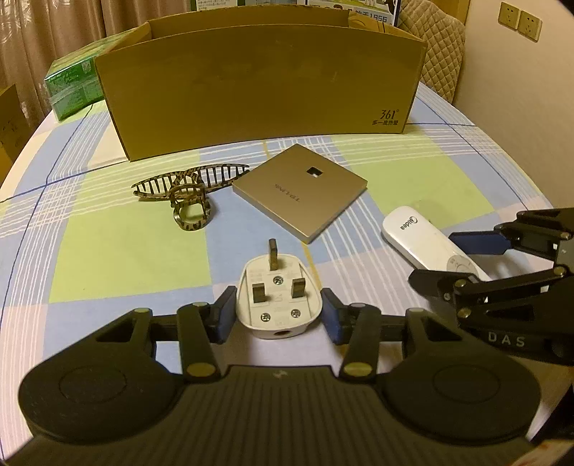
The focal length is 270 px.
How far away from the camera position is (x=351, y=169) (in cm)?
25.4

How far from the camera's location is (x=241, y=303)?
143mm

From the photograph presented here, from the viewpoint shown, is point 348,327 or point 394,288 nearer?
point 348,327

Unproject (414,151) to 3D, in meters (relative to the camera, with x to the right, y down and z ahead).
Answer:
(0.160, -0.091, 0.281)

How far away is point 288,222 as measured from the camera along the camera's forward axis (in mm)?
200

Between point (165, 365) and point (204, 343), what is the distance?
0.091 metres

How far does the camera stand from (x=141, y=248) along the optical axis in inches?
7.51

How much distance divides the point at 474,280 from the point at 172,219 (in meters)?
0.222

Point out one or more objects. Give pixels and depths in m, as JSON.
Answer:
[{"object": "remote", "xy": [423, 240], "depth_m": 0.181}, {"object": "green carton", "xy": [72, 86], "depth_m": 0.312}, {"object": "white three-pin plug", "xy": [278, 299], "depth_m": 0.145}, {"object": "open cardboard box", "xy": [262, 93], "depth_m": 0.233}, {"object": "flat square TP-Link panel", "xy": [300, 195], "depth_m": 0.217}, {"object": "table", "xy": [126, 251], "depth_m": 0.189}]

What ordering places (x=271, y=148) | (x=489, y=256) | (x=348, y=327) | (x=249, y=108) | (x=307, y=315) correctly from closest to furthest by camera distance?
(x=348, y=327), (x=307, y=315), (x=489, y=256), (x=249, y=108), (x=271, y=148)

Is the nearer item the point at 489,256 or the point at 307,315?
the point at 307,315

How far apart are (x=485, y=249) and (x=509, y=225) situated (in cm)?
2.7

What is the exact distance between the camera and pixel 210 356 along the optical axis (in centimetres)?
6.7

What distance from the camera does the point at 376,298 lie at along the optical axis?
0.170 meters

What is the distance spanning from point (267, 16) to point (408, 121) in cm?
26.7

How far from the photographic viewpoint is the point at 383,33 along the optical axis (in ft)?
0.630

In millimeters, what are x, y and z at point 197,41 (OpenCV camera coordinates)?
(-69, -157, 176)

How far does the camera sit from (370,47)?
20.4 centimetres
